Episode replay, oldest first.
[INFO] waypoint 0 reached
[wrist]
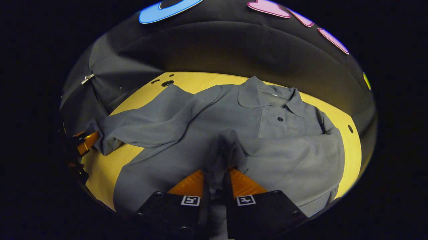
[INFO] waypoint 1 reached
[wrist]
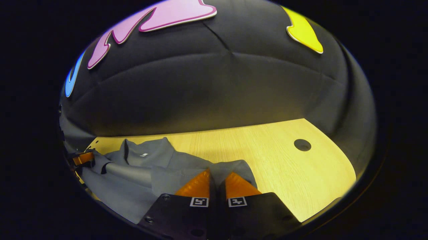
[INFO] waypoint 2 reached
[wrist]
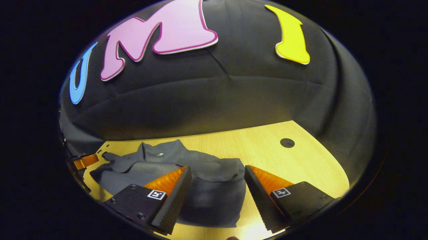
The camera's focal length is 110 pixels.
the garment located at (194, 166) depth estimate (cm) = 24.8
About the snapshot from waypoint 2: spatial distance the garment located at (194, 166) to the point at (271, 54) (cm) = 40.0
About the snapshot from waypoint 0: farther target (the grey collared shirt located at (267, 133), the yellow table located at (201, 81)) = yellow table
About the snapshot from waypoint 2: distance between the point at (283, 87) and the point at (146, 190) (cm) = 41.4
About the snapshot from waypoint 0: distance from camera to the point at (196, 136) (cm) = 20.9
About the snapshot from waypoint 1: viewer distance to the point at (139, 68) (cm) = 14.8
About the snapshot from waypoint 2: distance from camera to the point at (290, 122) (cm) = 39.4
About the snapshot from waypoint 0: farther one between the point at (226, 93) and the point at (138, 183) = point at (226, 93)
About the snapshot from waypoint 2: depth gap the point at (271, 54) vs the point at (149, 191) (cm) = 13.8
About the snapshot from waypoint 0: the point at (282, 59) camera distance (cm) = 23.0
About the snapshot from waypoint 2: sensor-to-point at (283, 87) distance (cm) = 28.1
